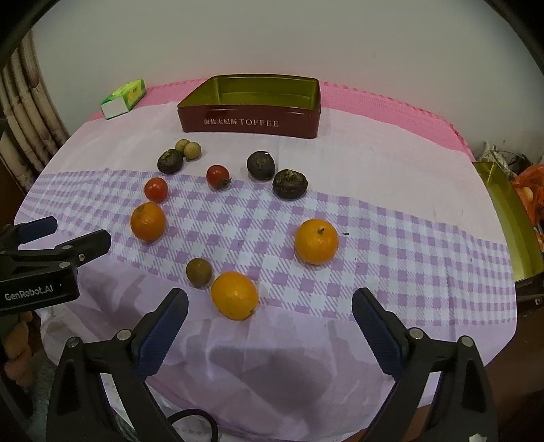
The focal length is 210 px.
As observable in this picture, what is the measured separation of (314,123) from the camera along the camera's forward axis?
27.7cm

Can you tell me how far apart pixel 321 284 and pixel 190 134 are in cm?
31.2

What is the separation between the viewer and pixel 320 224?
18.4 cm

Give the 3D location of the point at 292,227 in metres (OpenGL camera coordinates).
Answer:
(0.022, 0.004, -0.216)

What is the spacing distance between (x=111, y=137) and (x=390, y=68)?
27.64 inches

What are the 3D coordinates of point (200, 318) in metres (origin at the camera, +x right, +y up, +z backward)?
(-0.063, -0.079, -0.170)

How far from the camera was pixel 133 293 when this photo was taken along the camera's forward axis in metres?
0.178

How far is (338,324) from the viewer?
0.547 ft

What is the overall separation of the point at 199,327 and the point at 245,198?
14.6 centimetres

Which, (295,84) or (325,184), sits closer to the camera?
(325,184)

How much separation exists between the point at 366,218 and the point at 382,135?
0.210m

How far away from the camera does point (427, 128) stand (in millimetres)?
354

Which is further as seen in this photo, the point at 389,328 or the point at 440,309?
the point at 440,309

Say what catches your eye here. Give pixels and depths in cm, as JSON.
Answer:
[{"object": "cloth-covered worktop", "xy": [391, 190], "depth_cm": 24.7}, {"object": "toffee tin", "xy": [250, 117], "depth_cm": 28.3}]

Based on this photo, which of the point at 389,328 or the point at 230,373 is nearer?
the point at 389,328

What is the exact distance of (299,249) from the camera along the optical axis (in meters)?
0.185

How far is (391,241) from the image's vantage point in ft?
0.684

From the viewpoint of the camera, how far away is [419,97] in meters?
0.377
